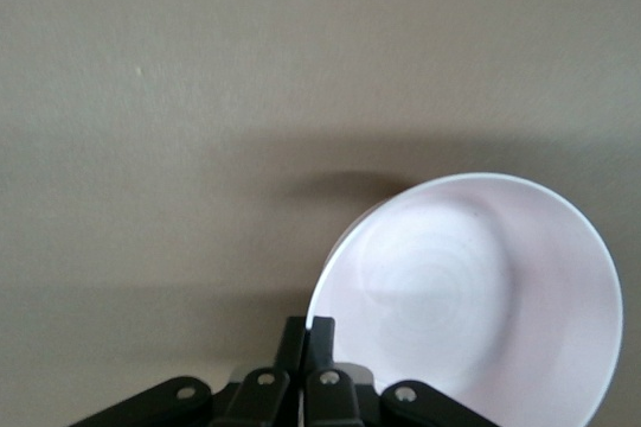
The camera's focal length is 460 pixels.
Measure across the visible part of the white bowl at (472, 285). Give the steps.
True span ≈ 10.2 cm
Opposite edges: (337, 242), (618, 347)
Span in pixels = √((618 − 337)² + (347 − 242)²) = 300 px
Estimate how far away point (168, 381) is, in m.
0.11
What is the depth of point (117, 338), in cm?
19.3
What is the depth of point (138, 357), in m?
0.20
